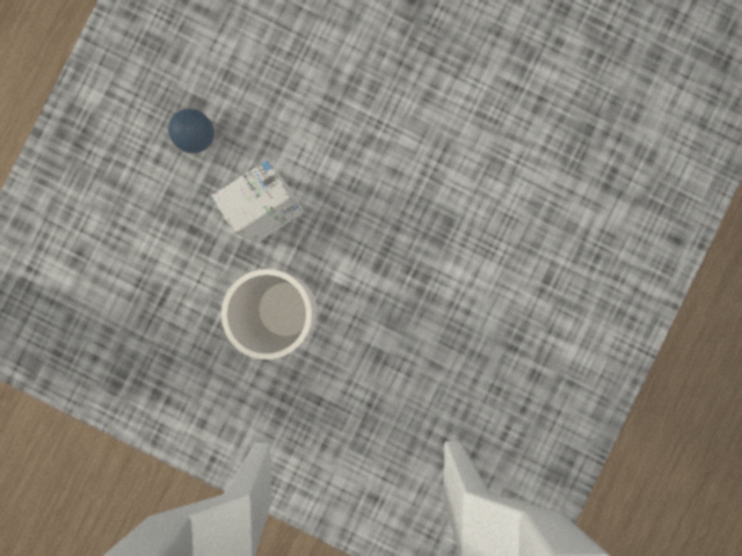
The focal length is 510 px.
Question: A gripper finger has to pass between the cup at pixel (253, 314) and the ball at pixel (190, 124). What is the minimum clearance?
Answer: 13 centimetres

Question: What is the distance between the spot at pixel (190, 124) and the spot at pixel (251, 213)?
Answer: 11 centimetres

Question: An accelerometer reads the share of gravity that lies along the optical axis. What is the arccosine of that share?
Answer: 1 degree

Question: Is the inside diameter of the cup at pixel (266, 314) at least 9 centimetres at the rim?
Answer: no

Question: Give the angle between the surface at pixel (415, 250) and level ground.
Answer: 0 degrees

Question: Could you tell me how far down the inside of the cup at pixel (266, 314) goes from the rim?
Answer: 9 centimetres

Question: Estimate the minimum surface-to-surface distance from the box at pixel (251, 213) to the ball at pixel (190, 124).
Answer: 6 centimetres

